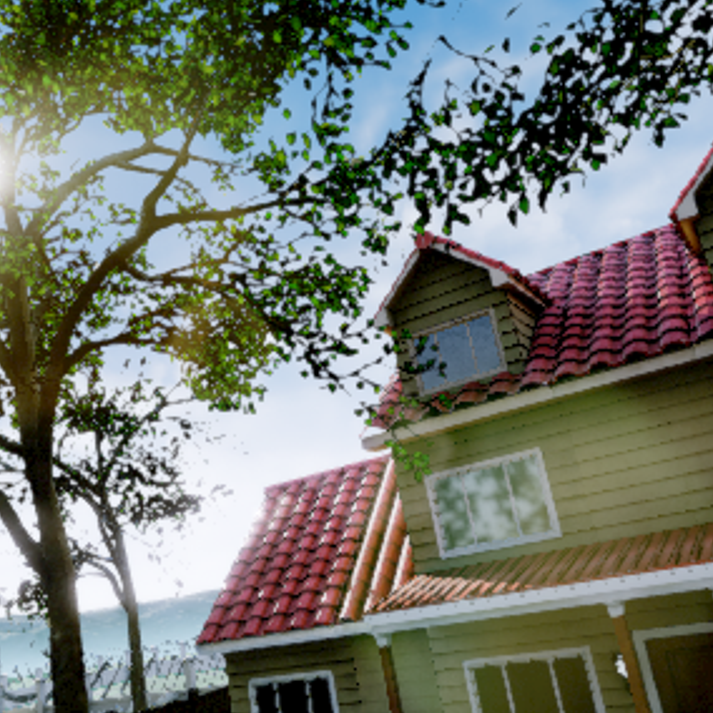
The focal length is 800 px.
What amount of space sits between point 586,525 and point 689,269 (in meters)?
4.62

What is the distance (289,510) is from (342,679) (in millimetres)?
4587

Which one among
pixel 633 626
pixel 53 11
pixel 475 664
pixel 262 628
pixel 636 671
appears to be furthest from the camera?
pixel 262 628

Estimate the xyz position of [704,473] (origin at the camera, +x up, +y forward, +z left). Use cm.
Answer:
(-168, 1161, -480)

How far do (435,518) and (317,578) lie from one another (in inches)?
138

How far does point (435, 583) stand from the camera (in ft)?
40.0

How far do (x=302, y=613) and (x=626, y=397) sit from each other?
7.06 metres

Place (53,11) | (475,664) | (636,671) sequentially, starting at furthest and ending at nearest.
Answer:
1. (53,11)
2. (475,664)
3. (636,671)

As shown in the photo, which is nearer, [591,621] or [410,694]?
[591,621]

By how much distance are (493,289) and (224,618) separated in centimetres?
849

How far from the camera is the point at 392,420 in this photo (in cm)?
1374

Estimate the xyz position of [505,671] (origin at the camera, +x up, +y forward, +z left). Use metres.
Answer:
(-4.92, 12.43, -2.27)

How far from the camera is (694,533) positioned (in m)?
11.1

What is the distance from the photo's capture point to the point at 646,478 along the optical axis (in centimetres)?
1195

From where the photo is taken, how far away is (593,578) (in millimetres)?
10104

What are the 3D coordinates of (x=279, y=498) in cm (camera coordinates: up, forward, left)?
(-347, 1903, 190)

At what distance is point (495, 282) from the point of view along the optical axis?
13.3 meters

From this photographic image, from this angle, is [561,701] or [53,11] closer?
[561,701]

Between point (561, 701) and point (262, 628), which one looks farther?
point (262, 628)

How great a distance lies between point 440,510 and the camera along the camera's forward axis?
1341 cm

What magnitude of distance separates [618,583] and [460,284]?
574 cm

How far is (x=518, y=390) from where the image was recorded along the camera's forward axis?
1255cm

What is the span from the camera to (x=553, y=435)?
12699 millimetres
